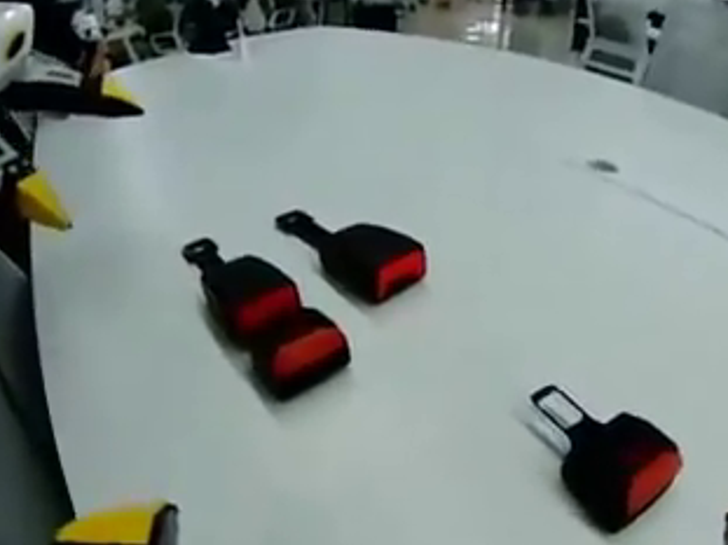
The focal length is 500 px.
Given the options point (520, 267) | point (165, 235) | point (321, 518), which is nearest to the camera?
point (321, 518)

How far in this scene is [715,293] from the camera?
334mm

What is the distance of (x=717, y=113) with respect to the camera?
88.9 cm

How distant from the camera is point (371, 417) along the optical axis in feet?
0.854

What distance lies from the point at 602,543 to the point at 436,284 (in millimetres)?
217

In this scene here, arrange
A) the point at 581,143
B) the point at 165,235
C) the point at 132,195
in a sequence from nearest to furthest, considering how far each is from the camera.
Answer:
1. the point at 165,235
2. the point at 132,195
3. the point at 581,143

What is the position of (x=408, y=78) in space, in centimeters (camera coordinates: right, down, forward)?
(8.1, -39.0, 93.8)

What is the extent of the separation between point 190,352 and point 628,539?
0.913 feet

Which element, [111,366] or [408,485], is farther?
[111,366]

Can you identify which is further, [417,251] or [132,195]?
[132,195]

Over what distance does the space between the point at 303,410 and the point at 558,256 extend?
0.244 m

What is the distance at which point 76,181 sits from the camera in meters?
0.586

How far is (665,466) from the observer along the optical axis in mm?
188

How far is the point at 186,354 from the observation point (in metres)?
0.307

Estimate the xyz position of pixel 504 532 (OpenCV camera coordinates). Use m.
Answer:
(0.062, 0.119, 0.198)

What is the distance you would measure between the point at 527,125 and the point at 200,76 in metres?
0.803

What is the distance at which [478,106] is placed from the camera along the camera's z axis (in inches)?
29.92

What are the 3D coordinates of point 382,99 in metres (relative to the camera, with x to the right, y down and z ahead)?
(0.026, -0.291, 0.797)

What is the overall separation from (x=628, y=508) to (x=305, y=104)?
75.1 centimetres

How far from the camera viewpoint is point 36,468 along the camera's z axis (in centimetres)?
24.5

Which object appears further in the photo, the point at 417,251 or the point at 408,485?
the point at 417,251

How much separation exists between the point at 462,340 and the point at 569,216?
21.4 centimetres

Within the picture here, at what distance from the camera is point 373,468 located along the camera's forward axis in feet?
0.765
